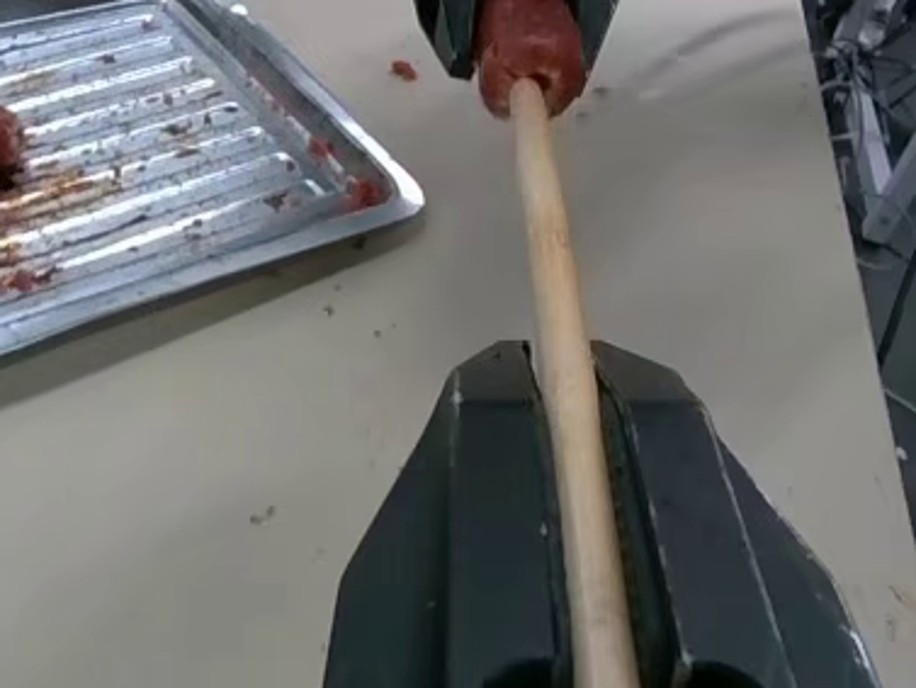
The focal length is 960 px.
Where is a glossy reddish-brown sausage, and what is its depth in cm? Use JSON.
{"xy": [528, 37], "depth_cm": 13.4}
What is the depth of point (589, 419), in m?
0.079
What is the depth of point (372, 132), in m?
0.277
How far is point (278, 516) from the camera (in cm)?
17.7
